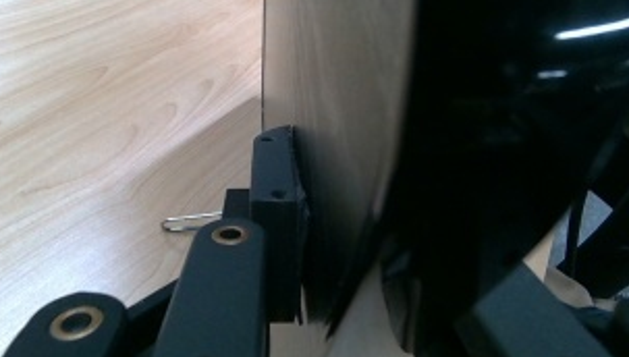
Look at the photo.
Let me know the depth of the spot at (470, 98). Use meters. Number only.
0.044
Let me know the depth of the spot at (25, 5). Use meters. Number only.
0.363
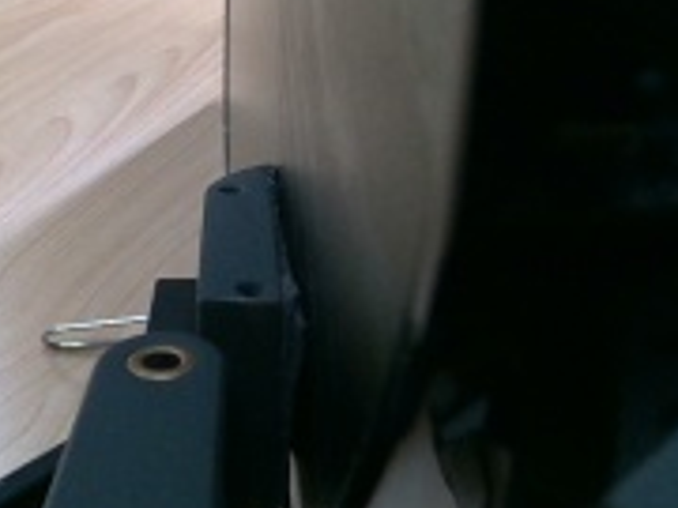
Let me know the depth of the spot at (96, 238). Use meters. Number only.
0.338
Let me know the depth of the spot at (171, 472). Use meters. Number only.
0.063
